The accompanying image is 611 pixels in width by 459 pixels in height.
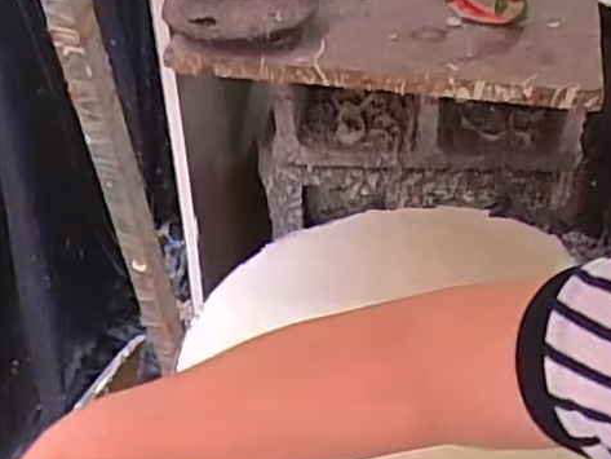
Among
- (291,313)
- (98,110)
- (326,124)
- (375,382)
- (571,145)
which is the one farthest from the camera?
(98,110)

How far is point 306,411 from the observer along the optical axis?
395 mm

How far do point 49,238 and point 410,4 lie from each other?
1167 mm

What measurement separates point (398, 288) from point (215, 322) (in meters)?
0.159

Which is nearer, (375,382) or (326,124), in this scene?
(375,382)

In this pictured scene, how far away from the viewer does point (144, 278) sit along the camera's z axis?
4.239 ft

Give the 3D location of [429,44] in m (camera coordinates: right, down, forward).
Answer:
(0.127, -0.188, 0.787)

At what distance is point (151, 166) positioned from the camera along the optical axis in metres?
1.786

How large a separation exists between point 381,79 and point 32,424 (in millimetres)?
1272

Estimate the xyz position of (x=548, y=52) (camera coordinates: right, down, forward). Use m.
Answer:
(0.239, -0.175, 0.745)

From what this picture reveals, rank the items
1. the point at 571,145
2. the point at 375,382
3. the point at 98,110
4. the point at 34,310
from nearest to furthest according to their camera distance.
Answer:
the point at 375,382 < the point at 571,145 < the point at 98,110 < the point at 34,310

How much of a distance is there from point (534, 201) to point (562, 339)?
0.728 meters

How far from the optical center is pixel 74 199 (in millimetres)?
1760

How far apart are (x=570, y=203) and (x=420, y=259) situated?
839 millimetres

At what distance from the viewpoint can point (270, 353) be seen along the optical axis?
41.4 centimetres

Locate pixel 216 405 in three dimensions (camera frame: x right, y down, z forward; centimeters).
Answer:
(-4.4, 9.0, 41.1)

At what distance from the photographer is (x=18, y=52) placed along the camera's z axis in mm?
1520

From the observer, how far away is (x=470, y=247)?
2.306 ft

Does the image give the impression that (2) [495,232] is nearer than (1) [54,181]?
Yes

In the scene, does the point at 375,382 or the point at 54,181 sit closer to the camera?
the point at 375,382

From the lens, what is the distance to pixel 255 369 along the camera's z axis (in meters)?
0.411

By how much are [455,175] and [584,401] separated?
704mm

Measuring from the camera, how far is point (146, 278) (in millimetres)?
1293
